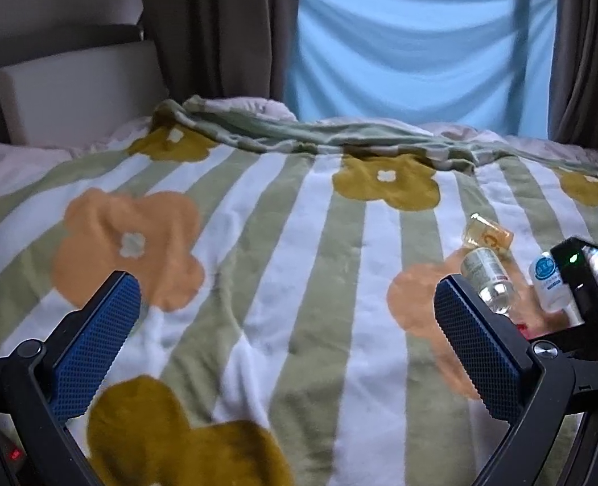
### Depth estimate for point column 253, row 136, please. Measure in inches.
36.3 inches or so.

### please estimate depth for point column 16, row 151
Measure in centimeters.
Close to 55.2 centimeters.

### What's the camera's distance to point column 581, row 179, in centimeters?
I'd estimate 71.4 centimeters.

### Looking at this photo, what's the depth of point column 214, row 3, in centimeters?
Approximately 105.9 centimeters.

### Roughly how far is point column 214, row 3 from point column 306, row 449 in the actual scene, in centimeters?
They're about 135.6 centimeters apart.

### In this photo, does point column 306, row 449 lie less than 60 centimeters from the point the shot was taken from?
Yes

